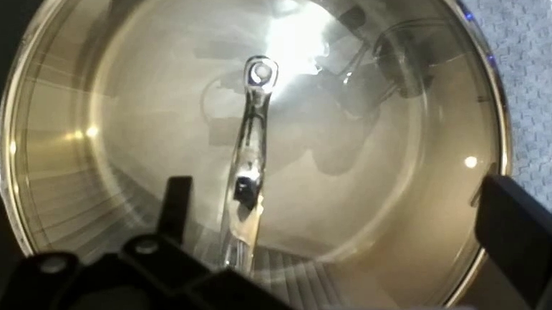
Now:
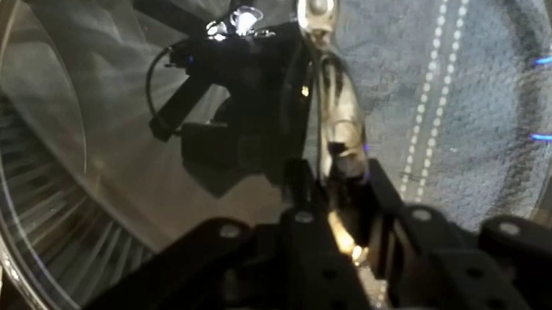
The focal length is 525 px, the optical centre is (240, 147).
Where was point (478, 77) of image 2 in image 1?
out of view
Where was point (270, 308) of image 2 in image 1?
on the gripper
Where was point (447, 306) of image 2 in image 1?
on the gripper
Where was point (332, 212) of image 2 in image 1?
moved
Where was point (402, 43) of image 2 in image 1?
out of view
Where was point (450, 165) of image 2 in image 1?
out of view
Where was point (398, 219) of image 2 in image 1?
on the gripper
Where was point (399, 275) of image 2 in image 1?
on the gripper
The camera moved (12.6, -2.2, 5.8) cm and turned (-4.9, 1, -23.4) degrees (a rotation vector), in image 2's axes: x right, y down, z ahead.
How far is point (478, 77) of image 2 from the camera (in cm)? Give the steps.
Match in image 1: out of view, so can't triangulate
Depth ≈ 26.3 cm
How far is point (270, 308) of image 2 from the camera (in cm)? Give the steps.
Match in image 1: it moves with the camera, so can't triangulate
Depth ≈ 12.6 cm
